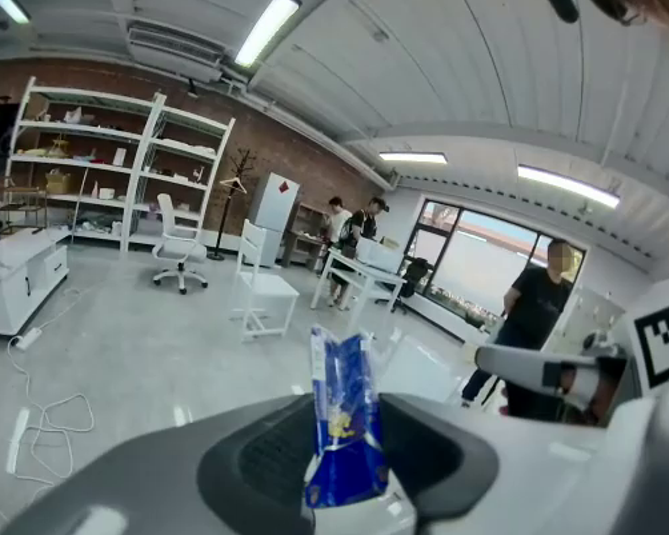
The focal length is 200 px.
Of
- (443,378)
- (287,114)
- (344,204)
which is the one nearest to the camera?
(443,378)

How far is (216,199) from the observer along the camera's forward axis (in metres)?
3.003

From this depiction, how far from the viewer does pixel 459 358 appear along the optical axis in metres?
2.483

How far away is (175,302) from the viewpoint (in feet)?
4.931

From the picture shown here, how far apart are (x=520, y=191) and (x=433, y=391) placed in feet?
11.216

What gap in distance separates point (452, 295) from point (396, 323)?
5.501 feet

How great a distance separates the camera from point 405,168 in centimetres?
407.4

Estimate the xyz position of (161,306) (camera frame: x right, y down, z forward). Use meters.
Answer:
(-1.442, 0.279, 1.374)

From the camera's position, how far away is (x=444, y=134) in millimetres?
2110

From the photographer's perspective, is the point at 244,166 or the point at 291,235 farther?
the point at 291,235

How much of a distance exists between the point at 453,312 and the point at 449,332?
42.1cm

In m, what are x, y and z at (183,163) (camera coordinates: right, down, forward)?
(-2.226, -1.594, 2.493)

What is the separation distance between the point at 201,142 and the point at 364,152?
303.7 centimetres

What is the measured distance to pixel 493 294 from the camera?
10.435ft

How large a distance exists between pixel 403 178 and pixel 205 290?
4.719m

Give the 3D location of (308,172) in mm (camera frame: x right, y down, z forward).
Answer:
(-505, -1835, 3766)

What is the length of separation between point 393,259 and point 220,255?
2.669 metres

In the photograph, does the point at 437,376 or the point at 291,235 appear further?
the point at 291,235

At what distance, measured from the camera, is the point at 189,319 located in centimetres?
138.1

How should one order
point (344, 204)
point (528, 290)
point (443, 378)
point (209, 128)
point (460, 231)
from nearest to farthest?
point (528, 290), point (443, 378), point (209, 128), point (460, 231), point (344, 204)

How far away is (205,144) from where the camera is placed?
2584 mm

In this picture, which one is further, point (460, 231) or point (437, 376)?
point (460, 231)

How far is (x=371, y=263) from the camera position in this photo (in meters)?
2.036
